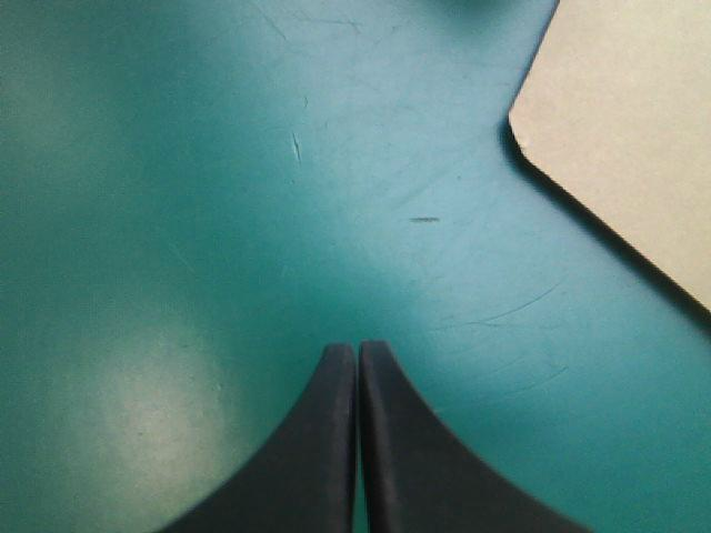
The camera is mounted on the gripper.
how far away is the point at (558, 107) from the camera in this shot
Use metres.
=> Depth: 0.186 m.
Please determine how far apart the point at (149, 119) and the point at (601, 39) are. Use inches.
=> About 6.2 in apart.
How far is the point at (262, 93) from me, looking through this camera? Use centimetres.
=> The camera is 19.3 cm from the point at (262, 93).
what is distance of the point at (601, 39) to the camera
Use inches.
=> Depth: 7.4 in.
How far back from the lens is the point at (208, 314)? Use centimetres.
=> Maybe 18.6 cm.
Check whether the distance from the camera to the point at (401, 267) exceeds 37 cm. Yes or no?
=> No.
